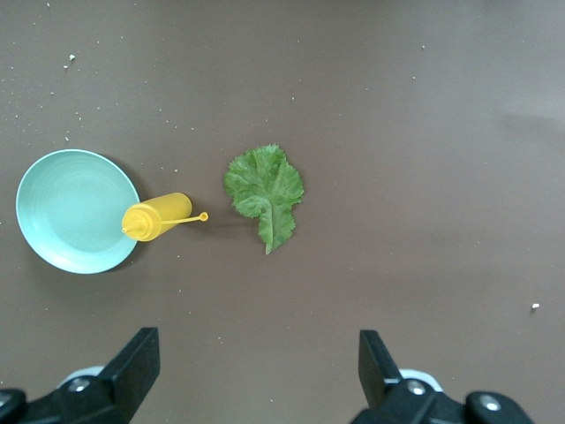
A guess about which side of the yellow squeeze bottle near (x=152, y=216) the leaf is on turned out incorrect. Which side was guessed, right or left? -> left
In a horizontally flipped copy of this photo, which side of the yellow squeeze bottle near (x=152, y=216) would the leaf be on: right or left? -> left
